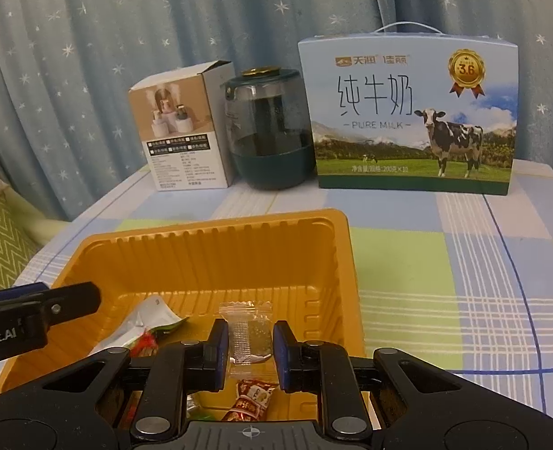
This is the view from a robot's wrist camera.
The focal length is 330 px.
Please tell me the depth of pixel [330, 262] as seen from the camera.
Answer:
258 mm
Distance between the orange tray @ [346, 279] and pixel [440, 206] please
Answer:
236 mm
what depth is the orange tray @ [346, 279] at
Answer:
220 mm
Compare the depth of pixel [58, 243] and pixel [482, 383]; which is closer to the camera?
Answer:
pixel [482, 383]
Which of pixel [261, 204] and pixel [440, 206] is at the greater distance from the camera?
Answer:
pixel [261, 204]
Which of these two is further from the camera: pixel [241, 219], pixel [120, 29]?
Answer:
pixel [120, 29]
Estimate how far pixel [58, 243] lies from pixel [241, 219] in the physical scene.
Answer:
362 mm
